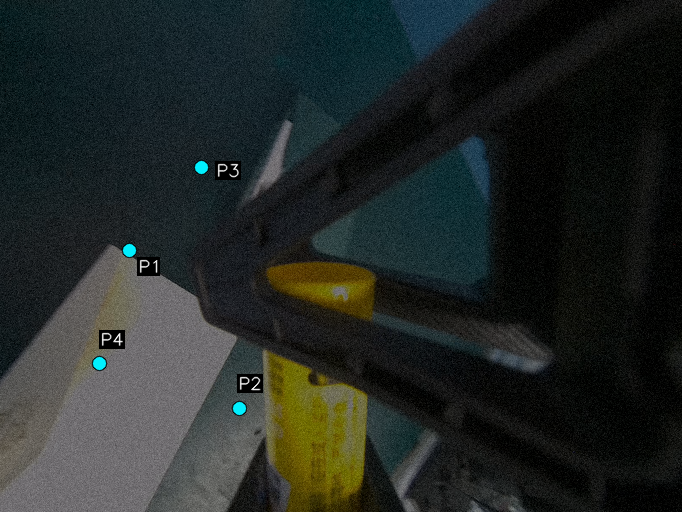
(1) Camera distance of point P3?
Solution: 9.3 inches
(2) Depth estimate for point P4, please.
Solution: 6.8 inches
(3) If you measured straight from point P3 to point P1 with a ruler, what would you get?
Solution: 3.3 inches
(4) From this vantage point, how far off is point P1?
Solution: 7.7 inches
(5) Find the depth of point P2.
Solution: 8.4 inches
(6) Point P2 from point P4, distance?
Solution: 4.0 inches
